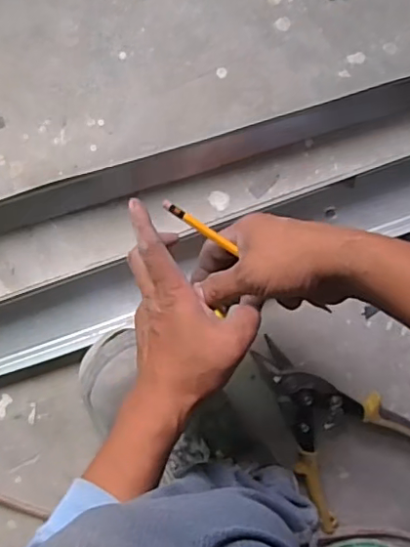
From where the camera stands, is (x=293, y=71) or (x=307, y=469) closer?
(x=293, y=71)

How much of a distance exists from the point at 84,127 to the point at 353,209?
0.959 feet

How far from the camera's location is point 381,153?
1.914 ft

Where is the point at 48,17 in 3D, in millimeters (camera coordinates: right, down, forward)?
(-155, -253, 526)

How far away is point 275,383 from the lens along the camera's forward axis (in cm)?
61.7

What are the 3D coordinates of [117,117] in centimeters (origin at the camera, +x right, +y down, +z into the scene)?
(-9.0, -15.8, 55.2)

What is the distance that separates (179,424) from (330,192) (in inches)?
11.94

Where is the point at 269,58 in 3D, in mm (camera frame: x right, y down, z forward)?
(62, -213, 557)

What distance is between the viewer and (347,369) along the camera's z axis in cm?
63.7

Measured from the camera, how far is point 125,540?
0.733 feet

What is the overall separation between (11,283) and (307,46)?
38.7cm

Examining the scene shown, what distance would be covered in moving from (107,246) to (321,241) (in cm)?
24.7

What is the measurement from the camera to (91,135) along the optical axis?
55.3 centimetres

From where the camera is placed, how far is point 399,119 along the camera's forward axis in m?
0.58

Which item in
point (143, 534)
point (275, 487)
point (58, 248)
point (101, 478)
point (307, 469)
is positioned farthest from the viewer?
point (307, 469)

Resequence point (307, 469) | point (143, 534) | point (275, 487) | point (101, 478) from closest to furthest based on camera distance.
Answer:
point (143, 534), point (101, 478), point (275, 487), point (307, 469)

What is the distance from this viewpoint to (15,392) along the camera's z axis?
1.984 ft

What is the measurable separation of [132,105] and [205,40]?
9.6 cm

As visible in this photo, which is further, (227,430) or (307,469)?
(307,469)

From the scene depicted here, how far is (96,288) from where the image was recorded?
596 millimetres

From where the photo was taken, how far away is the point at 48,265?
577 mm

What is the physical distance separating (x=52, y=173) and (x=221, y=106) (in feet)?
0.60
